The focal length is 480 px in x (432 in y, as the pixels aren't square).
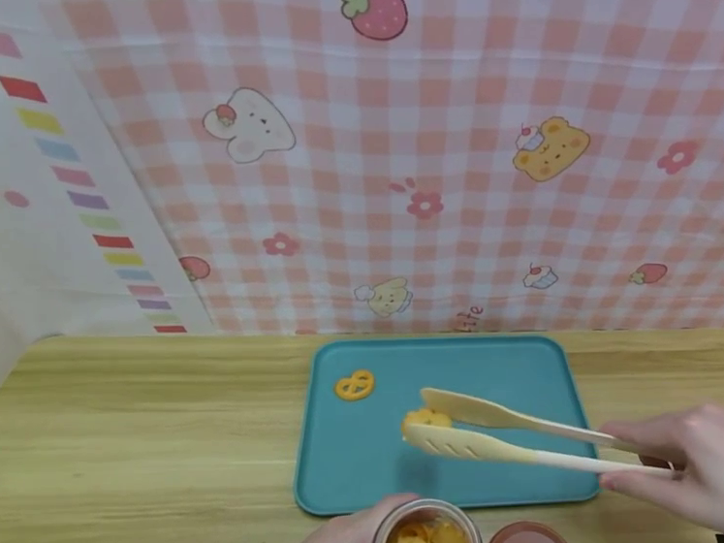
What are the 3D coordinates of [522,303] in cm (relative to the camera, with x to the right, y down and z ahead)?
(19.7, 4.3, 57.1)

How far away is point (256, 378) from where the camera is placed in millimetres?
594

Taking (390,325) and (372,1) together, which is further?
(390,325)

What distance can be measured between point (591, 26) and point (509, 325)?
38.5 cm

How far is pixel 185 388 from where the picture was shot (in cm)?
58.3

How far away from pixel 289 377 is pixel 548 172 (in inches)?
15.35

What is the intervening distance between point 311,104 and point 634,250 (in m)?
0.366

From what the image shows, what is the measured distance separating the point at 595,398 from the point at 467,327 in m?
0.181

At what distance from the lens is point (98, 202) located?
1.600 ft

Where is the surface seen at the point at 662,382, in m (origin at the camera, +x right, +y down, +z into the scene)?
(0.352, 0.146, 0.517)

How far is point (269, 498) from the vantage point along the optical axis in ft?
1.577

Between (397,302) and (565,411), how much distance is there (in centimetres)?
23.5

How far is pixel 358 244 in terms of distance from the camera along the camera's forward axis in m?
0.505

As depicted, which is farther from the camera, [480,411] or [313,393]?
[313,393]

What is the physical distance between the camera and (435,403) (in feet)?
1.287

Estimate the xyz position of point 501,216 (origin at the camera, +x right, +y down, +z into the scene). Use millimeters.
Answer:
(140, -62, 474)

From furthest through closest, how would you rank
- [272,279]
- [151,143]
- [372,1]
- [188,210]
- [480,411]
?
[272,279], [188,210], [151,143], [480,411], [372,1]

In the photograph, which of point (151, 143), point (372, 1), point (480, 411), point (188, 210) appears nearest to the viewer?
point (372, 1)

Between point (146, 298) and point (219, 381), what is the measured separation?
132 millimetres

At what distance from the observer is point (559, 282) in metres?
0.538

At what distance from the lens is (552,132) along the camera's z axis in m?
0.404

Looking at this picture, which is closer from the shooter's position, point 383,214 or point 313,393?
point 383,214

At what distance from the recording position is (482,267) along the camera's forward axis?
20.84 inches
